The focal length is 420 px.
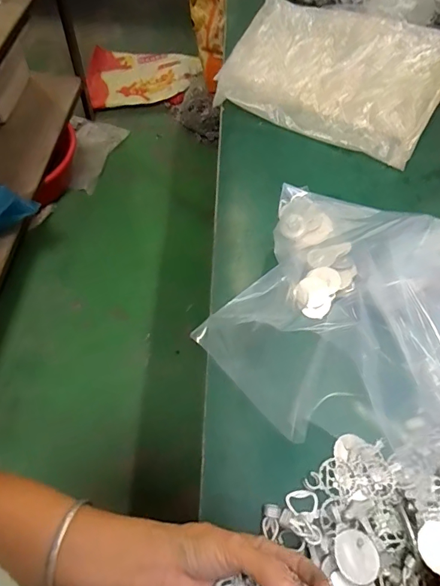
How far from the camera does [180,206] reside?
4.542 ft

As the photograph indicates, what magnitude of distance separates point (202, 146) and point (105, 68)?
2.147 ft

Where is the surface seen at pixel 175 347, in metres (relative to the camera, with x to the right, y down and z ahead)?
(-0.132, 0.153, 1.210)

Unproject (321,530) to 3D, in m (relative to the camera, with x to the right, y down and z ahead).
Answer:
(0.089, 0.207, 0.389)

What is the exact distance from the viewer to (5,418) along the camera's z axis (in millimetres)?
1057

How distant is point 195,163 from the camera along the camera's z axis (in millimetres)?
1468

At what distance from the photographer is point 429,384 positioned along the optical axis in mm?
445

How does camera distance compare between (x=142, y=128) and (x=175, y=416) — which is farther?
(x=142, y=128)

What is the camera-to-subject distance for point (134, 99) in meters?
1.646

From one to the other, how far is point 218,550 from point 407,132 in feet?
1.941

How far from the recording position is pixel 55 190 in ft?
4.513

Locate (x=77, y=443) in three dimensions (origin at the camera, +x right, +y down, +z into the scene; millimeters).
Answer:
(-358, 371, 1059)

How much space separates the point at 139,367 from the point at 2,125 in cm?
87.1

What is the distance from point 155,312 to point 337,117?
0.785 m

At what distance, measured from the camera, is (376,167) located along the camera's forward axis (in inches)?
24.99

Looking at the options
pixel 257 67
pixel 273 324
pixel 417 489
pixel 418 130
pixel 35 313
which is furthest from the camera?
pixel 35 313

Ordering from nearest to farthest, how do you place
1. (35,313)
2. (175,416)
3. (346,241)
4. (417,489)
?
1. (417,489)
2. (346,241)
3. (175,416)
4. (35,313)

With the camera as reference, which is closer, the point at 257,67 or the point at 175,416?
the point at 257,67

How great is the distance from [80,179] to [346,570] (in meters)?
1.387

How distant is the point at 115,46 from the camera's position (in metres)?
1.732

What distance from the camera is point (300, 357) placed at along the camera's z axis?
45.8 centimetres

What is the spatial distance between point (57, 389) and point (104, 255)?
16.71 inches

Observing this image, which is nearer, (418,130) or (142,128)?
(418,130)
